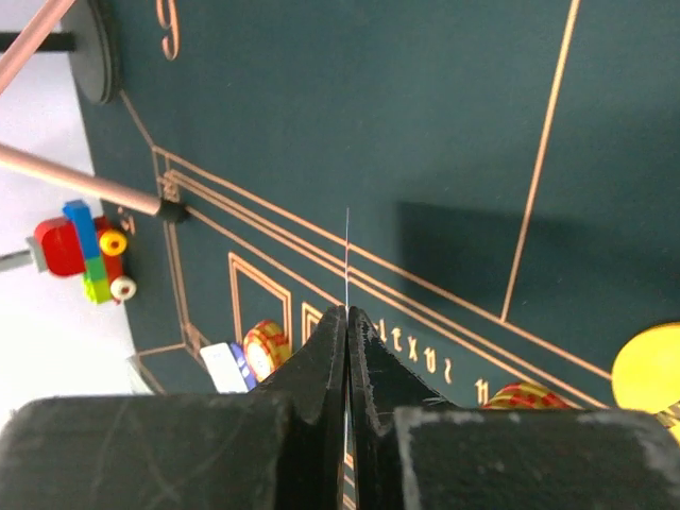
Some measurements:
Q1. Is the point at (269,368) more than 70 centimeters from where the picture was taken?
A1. nope

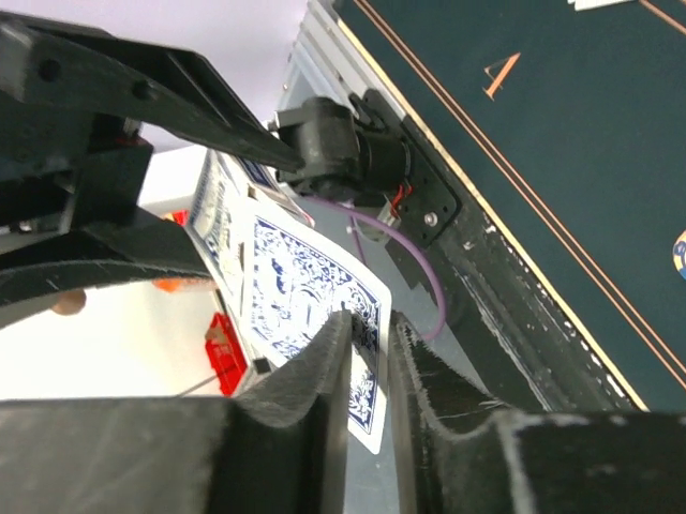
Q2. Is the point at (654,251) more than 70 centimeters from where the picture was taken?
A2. nope

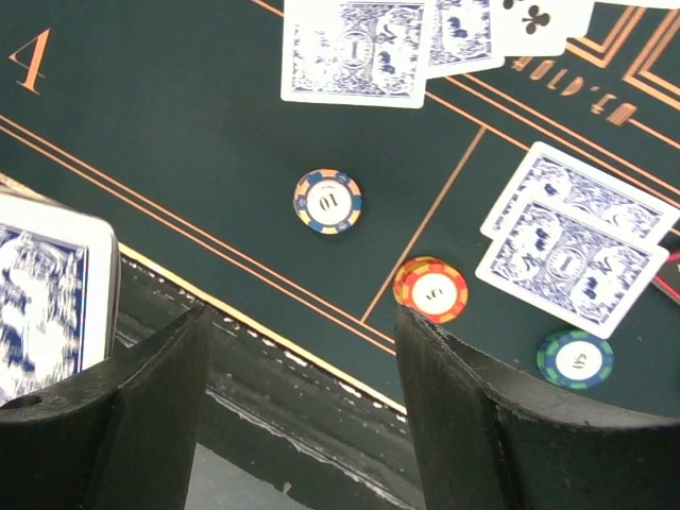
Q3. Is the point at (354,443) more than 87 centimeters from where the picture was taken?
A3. nope

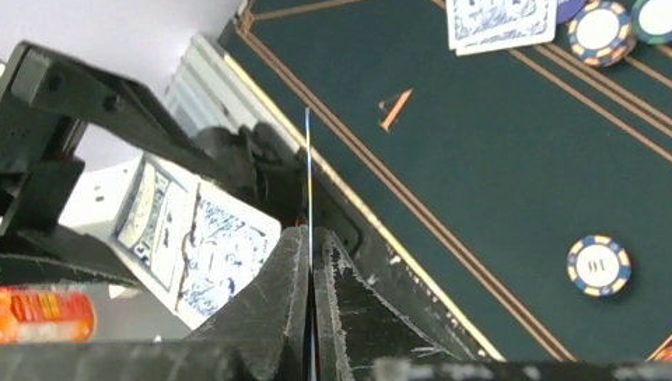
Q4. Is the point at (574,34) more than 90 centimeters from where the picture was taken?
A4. nope

